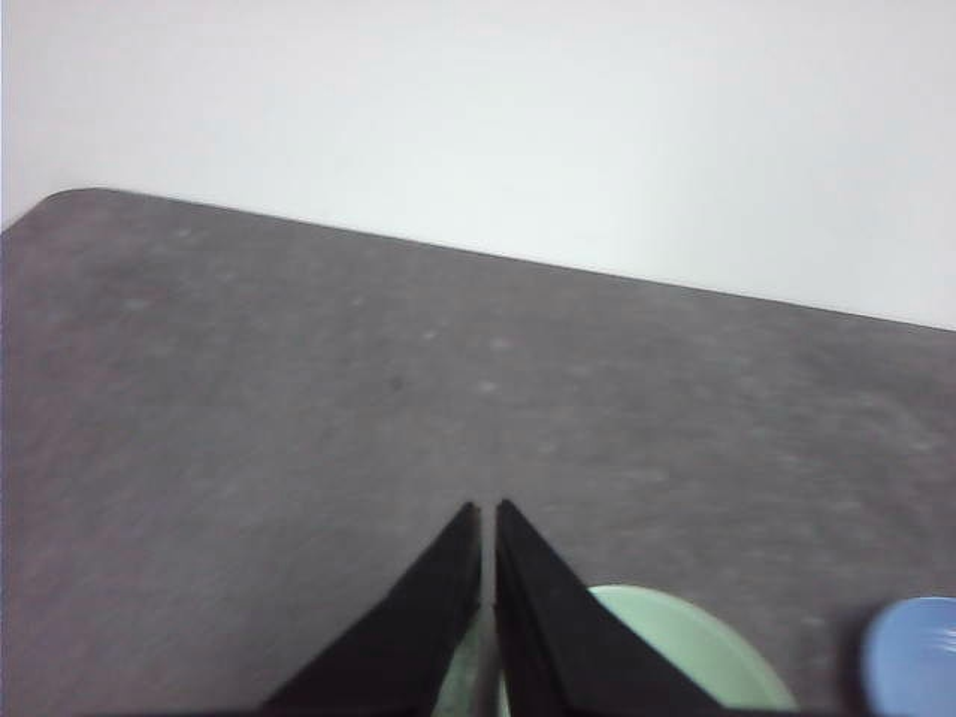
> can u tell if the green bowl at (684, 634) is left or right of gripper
Right.
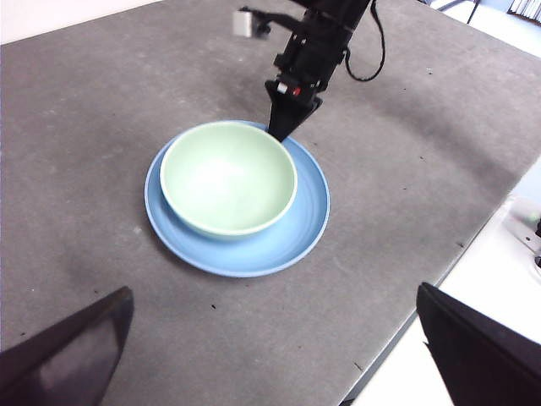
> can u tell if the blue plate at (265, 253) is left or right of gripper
Left.
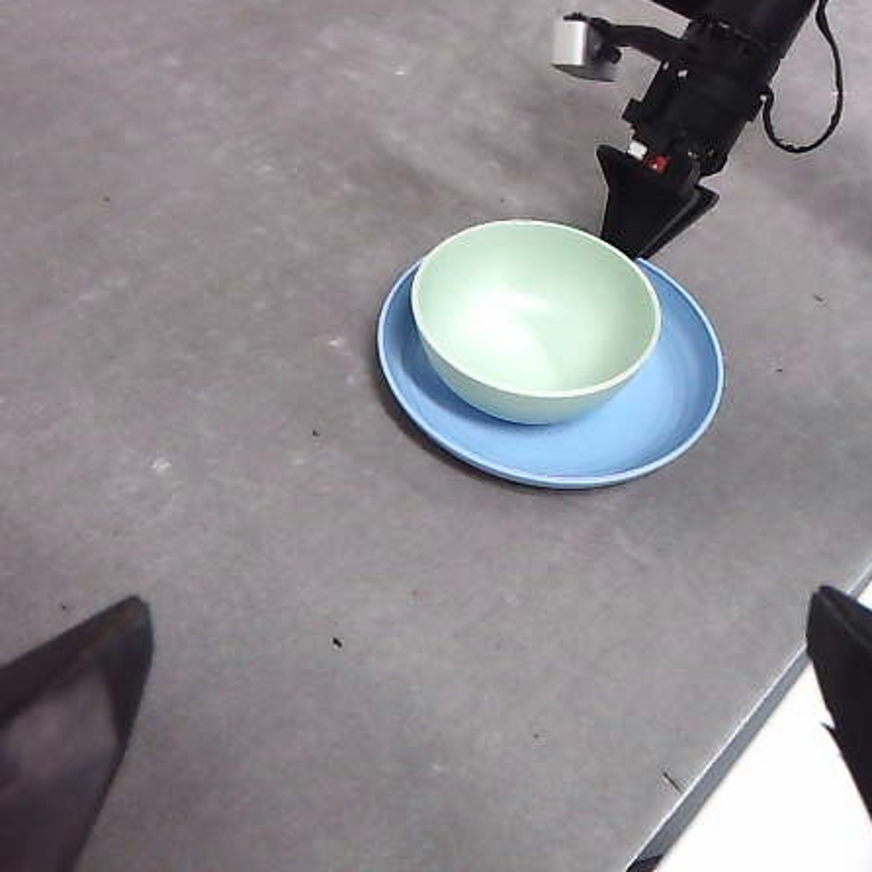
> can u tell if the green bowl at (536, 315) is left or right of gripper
Right.
